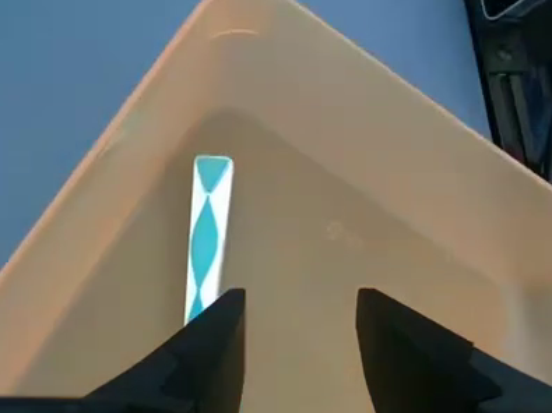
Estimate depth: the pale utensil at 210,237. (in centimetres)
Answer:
Close to 16.7 cm.
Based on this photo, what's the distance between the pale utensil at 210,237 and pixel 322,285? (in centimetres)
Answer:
Approximately 5.1 cm.
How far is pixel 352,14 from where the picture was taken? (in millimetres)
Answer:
That's 218 mm.
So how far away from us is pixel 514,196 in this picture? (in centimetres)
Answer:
It's 16.5 cm away.
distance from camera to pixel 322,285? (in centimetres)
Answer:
About 18.5 cm.
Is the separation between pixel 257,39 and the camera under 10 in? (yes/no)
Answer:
Yes.
